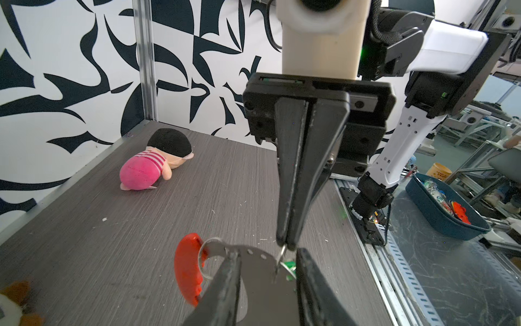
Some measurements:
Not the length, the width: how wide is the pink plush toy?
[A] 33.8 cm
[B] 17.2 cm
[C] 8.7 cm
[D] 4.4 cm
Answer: C
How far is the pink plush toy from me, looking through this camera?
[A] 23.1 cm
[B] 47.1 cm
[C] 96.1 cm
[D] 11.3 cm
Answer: B
